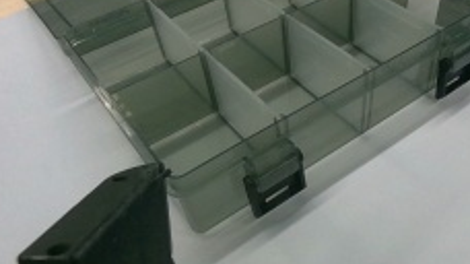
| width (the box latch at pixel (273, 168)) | 26 mm. |
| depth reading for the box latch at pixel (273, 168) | 180 mm. |
